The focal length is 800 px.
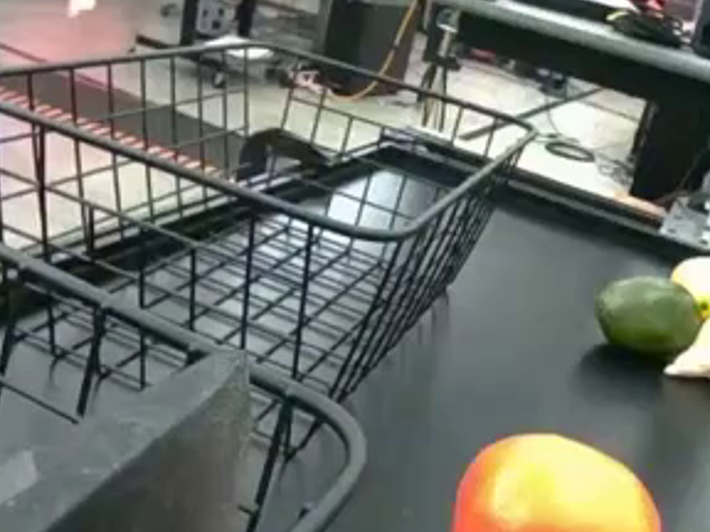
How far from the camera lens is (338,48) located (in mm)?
4186

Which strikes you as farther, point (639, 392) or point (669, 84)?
point (669, 84)

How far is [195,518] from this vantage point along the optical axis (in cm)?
9.0

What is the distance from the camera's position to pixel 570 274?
0.608 meters

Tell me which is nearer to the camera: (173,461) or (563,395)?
(173,461)

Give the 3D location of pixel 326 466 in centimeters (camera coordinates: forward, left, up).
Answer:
(35.7, 1.1, -8.8)

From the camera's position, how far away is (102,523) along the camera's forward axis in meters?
0.072

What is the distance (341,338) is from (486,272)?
17.7 cm

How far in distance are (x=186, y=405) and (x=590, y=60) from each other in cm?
109.0

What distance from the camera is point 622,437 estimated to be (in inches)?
16.32

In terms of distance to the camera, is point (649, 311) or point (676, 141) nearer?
point (649, 311)

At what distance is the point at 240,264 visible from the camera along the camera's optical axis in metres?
0.521

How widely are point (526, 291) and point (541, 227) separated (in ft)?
0.470

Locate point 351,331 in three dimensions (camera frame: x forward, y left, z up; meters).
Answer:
(0.450, 0.000, -0.036)

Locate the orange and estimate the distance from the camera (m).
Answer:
(558,530), 0.260 m

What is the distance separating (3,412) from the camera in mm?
357

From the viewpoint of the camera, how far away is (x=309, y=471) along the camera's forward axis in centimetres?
35.3

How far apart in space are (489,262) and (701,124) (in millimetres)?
590
